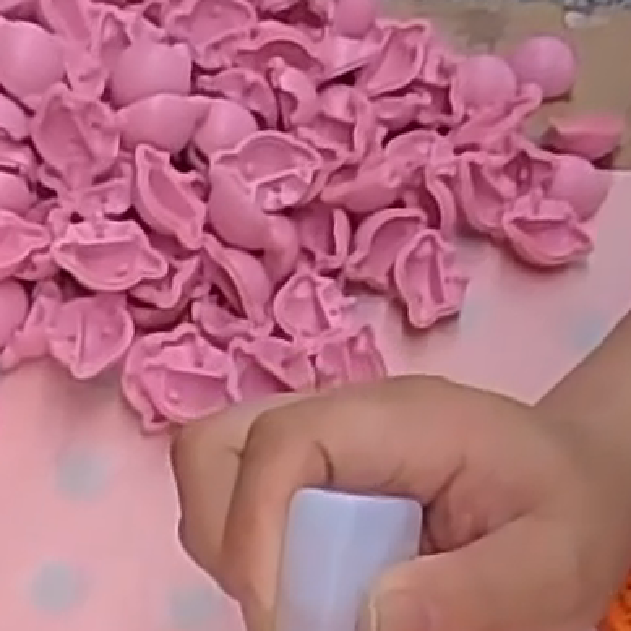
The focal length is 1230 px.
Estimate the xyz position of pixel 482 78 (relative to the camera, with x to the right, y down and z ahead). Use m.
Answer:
(0.065, -0.092, 0.509)

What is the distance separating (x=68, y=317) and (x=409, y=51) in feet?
0.580

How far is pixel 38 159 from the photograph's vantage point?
0.432 metres

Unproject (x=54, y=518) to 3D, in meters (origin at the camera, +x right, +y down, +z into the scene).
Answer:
(-0.086, 0.066, 0.395)

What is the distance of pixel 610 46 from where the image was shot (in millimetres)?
541

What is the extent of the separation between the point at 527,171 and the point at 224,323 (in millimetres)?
133

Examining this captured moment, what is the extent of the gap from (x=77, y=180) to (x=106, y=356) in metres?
0.064

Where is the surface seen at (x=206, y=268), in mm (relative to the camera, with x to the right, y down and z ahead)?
(-38, -16, 436)

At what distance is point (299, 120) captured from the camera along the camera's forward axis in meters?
0.460

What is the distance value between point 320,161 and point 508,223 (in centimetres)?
7.2

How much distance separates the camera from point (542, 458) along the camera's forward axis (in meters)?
0.259

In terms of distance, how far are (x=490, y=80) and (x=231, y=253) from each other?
0.480 feet

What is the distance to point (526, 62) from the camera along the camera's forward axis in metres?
0.523

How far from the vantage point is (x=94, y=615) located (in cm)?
37.3

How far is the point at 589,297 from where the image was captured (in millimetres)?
467

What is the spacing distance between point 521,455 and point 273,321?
182 millimetres

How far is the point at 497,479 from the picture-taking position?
0.830 feet

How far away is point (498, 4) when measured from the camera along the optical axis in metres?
0.565
